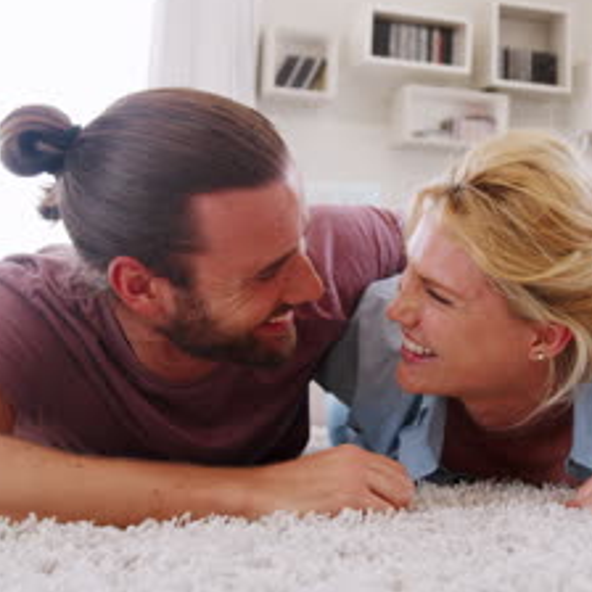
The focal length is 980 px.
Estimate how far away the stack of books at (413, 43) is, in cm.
461.3
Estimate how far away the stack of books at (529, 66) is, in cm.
483.2
